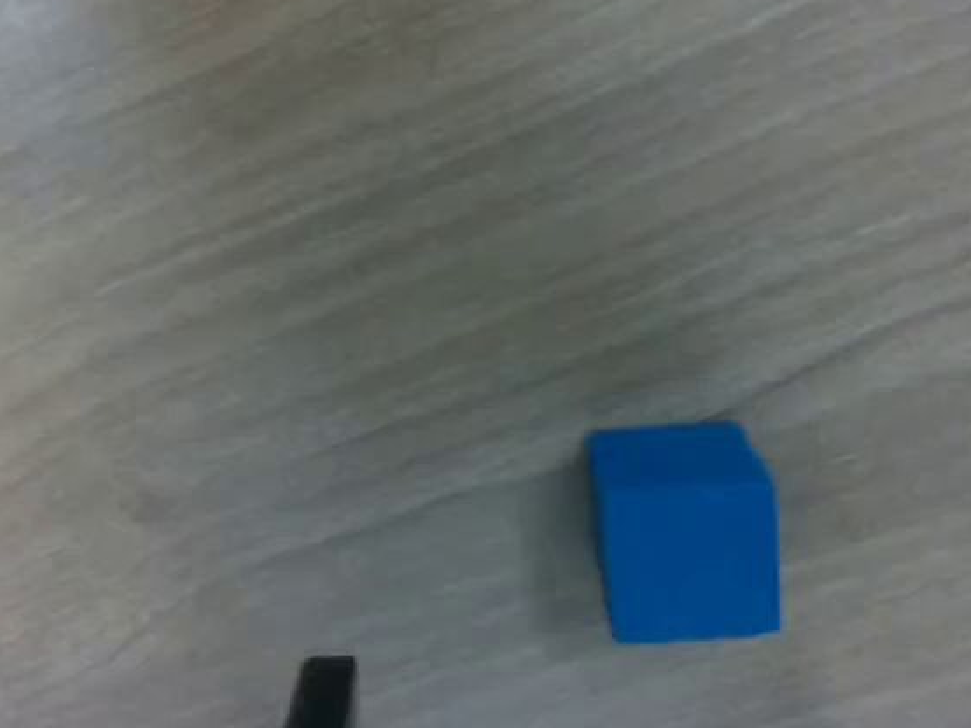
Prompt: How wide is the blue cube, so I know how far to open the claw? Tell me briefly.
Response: roughly 2.6 cm

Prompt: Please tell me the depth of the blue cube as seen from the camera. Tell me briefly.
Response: 15.8 cm.

